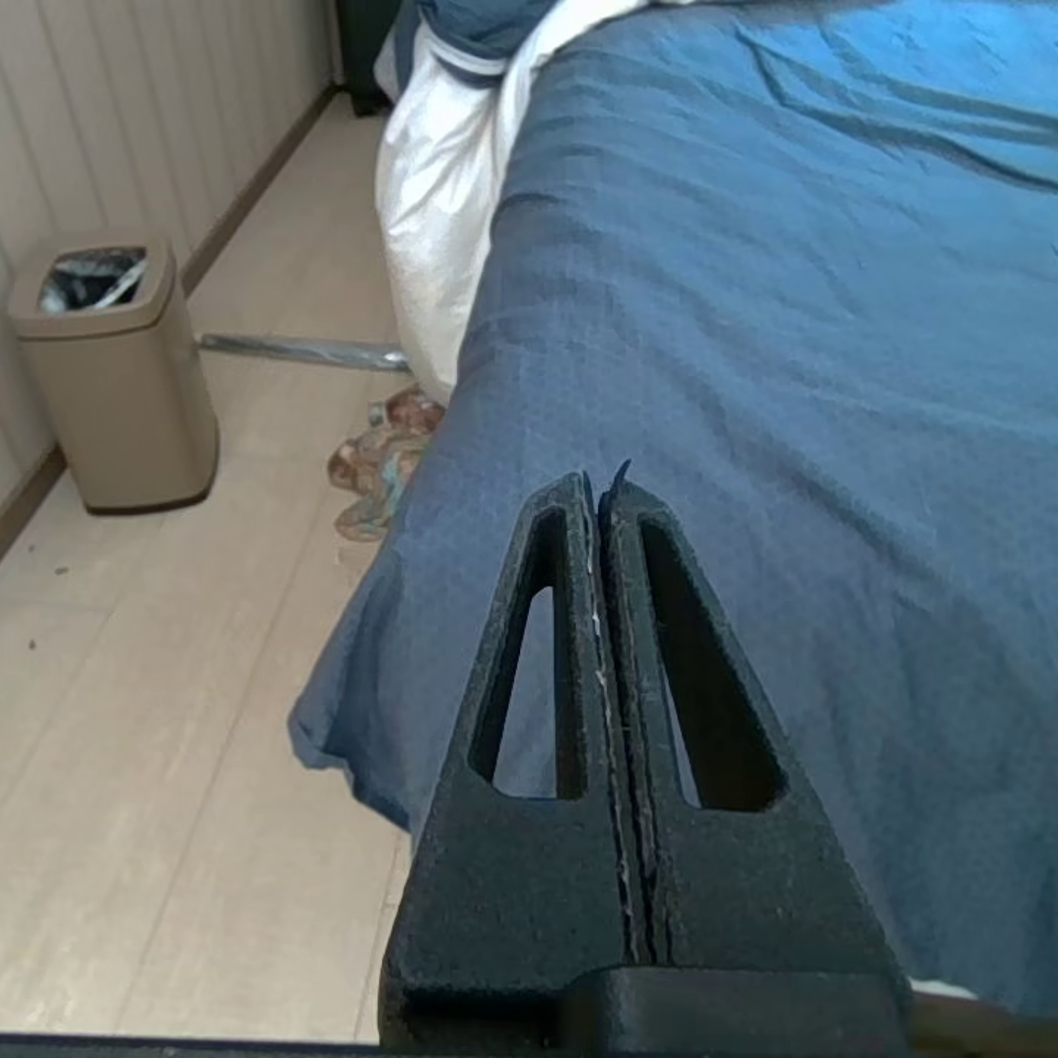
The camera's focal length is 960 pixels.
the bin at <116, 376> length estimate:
37.6 cm
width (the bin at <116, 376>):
20.2 cm
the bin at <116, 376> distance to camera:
118.0 cm
